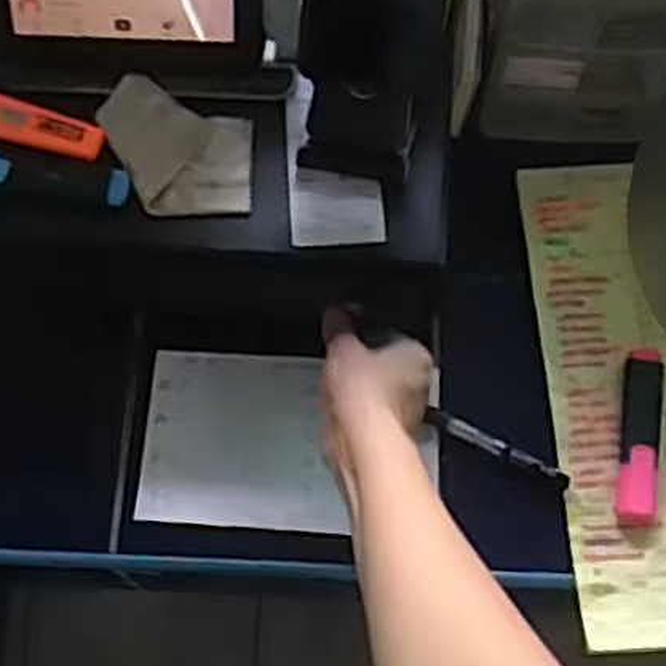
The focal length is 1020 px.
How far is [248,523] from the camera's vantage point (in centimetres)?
65.3

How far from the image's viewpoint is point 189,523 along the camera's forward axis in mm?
651

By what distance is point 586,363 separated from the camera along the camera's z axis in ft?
2.277

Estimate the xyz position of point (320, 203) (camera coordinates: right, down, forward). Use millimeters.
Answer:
(-8, -78, 627)

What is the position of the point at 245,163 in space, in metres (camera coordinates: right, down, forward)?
(-0.055, -0.104, 0.637)

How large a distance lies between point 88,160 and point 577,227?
0.340 metres

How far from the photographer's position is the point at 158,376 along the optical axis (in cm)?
68.7

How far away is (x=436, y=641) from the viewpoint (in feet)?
1.317

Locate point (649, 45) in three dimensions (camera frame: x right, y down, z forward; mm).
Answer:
(196, -178, 645)

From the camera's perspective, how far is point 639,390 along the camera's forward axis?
688 mm

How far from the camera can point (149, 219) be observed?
624 mm

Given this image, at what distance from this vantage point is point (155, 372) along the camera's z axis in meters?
0.688

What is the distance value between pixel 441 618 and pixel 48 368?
374mm

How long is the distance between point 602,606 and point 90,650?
3.103 ft

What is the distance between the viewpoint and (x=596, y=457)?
0.672 meters
